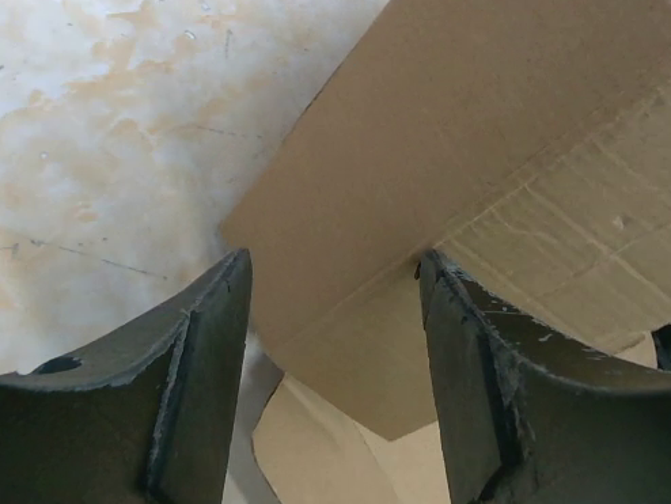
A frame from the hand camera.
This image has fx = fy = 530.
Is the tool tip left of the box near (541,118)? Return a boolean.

True

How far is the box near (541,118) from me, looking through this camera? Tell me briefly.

The box near (541,118) sits about 5.1 inches away.

